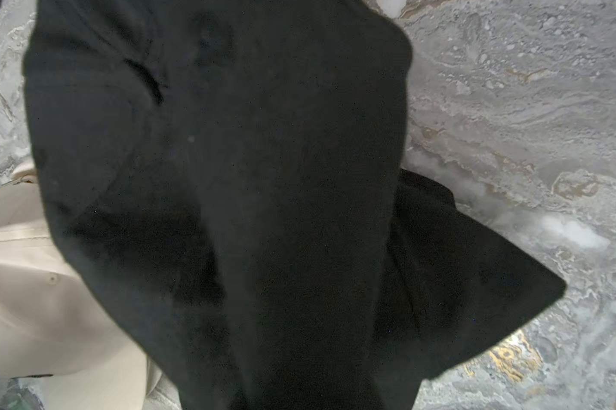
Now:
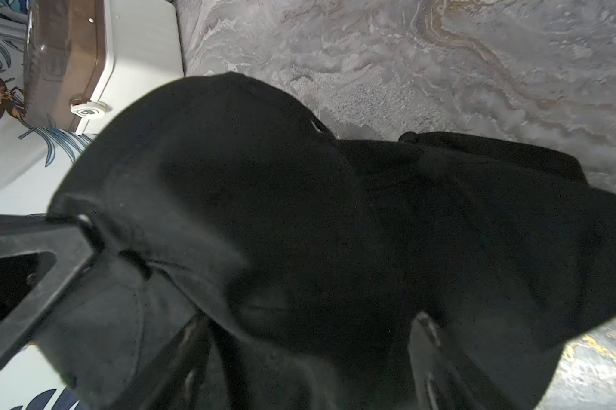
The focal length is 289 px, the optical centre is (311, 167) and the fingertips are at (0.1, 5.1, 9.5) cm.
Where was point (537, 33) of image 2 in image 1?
[429, 60]
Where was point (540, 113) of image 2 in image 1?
[424, 141]
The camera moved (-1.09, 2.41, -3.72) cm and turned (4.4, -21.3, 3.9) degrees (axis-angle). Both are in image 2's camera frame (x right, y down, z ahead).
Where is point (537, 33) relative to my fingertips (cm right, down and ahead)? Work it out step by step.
Same point in image 1: (429, 60)
Lens distortion: small
Corrected for the turn = (429, 60) rotated by (-4.4, 21.3, -3.9) degrees = (568, 47)
Parallax in x = 568 - 537 = 31 px
Pixels from centre = 568 - 311 = 257 px
Depth = (focal length · move right - pixels from centre · move ahead) / parallax = (289 · (-1.09) - 257 · (-3.72)) / 31 = (-315.01 - (-956.04)) / 31 = 641.03 / 31 = 20.7 cm
Right of the camera ≈ 16.2 cm
Down from the camera ≈ -9.0 cm
Offset = (right, down, depth) - fingertips = (16.2, -9.0, 20.7) - (0.1, 5.1, 9.5) = (16.1, -14.1, 11.2) cm
If I closed now, would that point be between the fingertips? no
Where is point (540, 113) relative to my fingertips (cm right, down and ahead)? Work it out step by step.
Same point in image 1: (424, 141)
Lens distortion: small
Corrected for the turn = (424, 141) rotated by (-4.4, 21.3, -3.9) degrees = (574, 146)
Parallax in x = 574 - 540 = 34 px
Pixels from centre = 574 - 311 = 263 px
Depth = (focal length · move right - pixels from centre · move ahead) / parallax = (289 · (-1.09) - 263 · (-3.72)) / 34 = (-315.01 - (-978.36)) / 34 = 663.35 / 34 = 19.5 cm
Right of the camera ≈ 15.5 cm
Down from the camera ≈ -3.4 cm
Offset = (right, down, depth) - fingertips = (15.5, -3.4, 19.5) - (0.1, 5.1, 9.5) = (15.4, -8.5, 10.0) cm
If I closed now, would that point be between the fingertips? no
